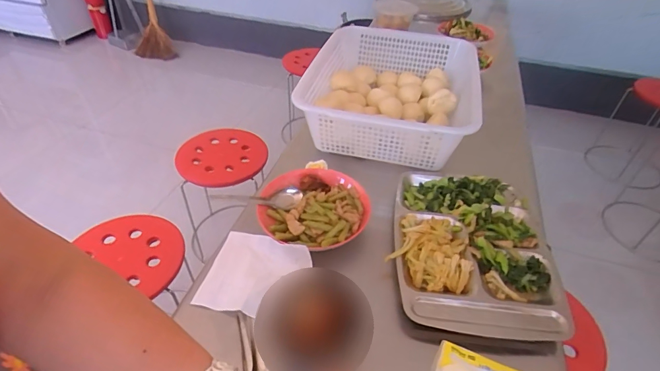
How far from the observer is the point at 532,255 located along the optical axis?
614 mm

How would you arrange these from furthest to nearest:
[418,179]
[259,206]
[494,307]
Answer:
[418,179]
[259,206]
[494,307]

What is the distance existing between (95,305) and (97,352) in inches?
1.27

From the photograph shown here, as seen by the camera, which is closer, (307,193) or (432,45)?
(307,193)

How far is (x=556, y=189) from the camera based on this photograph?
1989 mm

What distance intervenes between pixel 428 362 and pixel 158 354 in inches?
15.42

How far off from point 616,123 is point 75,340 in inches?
107.95

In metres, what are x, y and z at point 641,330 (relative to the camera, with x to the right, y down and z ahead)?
(1.134, 0.528, 1.367)

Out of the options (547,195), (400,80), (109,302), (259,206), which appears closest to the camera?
(109,302)

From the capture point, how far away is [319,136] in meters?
0.793

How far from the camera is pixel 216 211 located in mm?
1646

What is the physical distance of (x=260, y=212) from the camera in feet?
2.162

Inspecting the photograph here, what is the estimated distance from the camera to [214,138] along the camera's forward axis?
4.385 feet

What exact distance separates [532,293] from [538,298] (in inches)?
0.43

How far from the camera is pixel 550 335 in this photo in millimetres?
511

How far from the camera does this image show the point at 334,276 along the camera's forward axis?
0.493 m

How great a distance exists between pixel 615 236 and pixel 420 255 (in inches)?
62.99

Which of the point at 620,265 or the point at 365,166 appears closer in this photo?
the point at 365,166

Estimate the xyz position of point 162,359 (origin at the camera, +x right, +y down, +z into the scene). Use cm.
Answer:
(-12.6, 13.1, 28.2)

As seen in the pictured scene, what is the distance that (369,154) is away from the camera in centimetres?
80.2

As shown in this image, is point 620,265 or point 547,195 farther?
point 547,195

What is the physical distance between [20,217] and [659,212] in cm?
224.6

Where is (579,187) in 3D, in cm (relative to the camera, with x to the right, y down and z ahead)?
(131.0, 0.9, 197.2)
